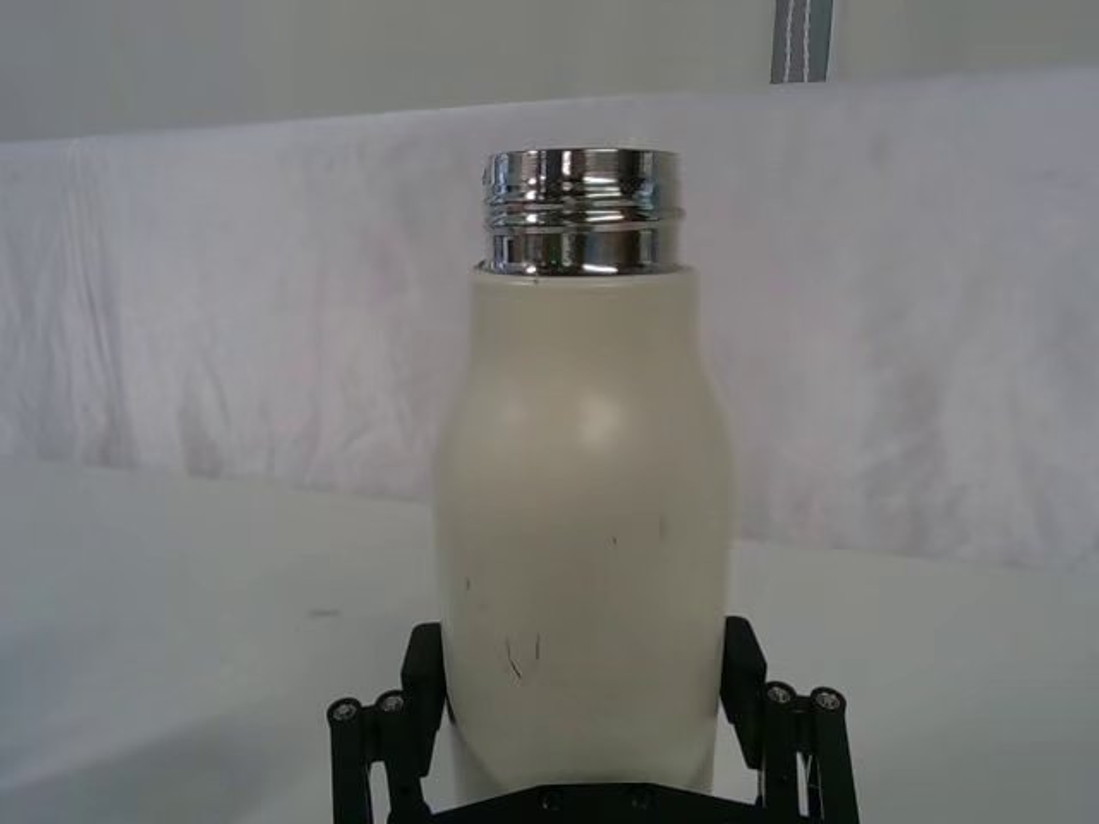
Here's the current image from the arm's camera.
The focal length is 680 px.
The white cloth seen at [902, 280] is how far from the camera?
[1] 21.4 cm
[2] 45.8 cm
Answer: [2]
